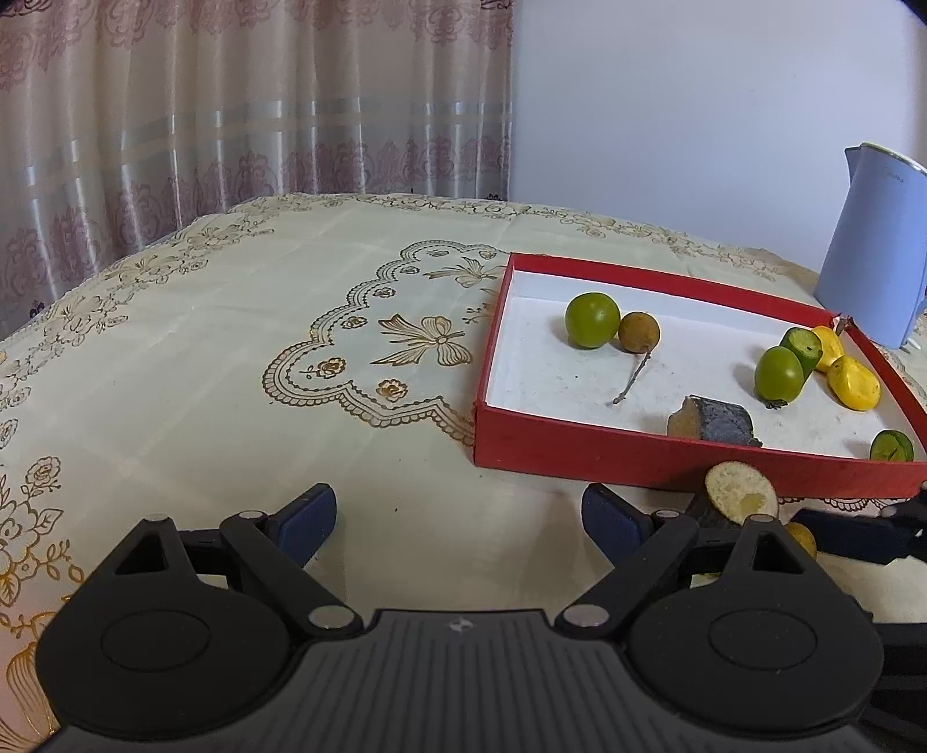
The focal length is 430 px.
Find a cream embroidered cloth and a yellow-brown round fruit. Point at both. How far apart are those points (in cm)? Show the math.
Cream embroidered cloth: at (294, 341), depth ≈ 26.8 cm
Yellow-brown round fruit: at (638, 331), depth ≈ 24.8 cm
Offset in the image plane ≈ 21.7 cm
Depth offset = 26.8 − 24.8 = 2.0 cm
Distance = √(offset in the image plane² + depth offset²) = √(21.7² + 2.0²) = 21.8 cm
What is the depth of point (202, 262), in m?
0.396
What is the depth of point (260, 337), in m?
0.271
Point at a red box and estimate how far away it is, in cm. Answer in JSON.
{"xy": [513, 440], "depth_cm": 17.1}
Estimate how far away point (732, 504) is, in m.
0.130
